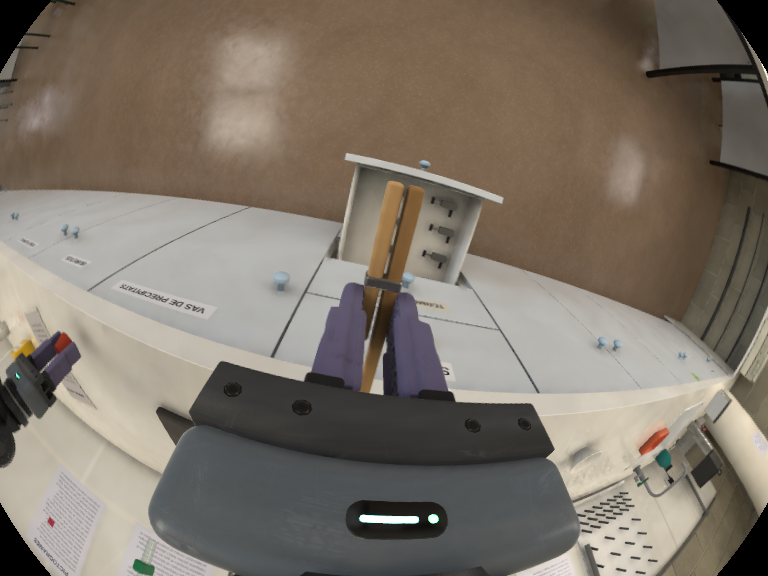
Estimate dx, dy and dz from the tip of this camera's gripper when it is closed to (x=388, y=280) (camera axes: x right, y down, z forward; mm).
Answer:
(7, -16, -18)

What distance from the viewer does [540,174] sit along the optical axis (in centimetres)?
103.7

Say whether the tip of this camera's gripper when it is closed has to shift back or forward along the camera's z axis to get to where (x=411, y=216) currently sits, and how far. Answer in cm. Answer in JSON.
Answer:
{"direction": "back", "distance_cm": 3.2}

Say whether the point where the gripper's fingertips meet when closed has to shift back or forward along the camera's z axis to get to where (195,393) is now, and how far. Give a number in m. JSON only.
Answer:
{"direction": "forward", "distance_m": 0.103}

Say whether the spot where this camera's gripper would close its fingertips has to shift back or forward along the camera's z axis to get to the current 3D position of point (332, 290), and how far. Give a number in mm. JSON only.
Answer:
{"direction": "forward", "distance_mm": 353}

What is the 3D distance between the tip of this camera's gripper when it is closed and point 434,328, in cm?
33.6

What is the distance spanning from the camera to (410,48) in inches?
31.36

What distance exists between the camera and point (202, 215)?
2.446 feet

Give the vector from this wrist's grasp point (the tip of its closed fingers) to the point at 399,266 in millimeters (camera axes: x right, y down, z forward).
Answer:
(13, -23, -21)

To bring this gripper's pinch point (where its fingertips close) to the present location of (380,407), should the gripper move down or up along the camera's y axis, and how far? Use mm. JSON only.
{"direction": "down", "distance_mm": 18}

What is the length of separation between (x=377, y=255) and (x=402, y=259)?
0.013m

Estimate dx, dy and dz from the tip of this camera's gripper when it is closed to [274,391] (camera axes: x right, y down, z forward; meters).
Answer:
(-0.022, 0.013, -0.096)

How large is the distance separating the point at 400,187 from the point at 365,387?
12.7cm

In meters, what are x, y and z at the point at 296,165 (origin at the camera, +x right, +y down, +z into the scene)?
(-0.379, -0.530, 1.021)

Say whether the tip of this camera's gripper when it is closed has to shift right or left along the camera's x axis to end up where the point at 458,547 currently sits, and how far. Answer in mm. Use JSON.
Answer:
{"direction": "right", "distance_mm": 18}

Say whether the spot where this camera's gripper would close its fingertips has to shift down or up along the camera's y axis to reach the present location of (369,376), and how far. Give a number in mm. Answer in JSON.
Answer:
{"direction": "down", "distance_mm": 45}

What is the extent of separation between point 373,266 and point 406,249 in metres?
0.019

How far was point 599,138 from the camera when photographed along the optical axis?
0.922 metres

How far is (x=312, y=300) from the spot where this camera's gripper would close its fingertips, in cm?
32.6

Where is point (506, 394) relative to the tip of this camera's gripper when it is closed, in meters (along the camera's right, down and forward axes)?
(0.171, 0.133, 0.161)
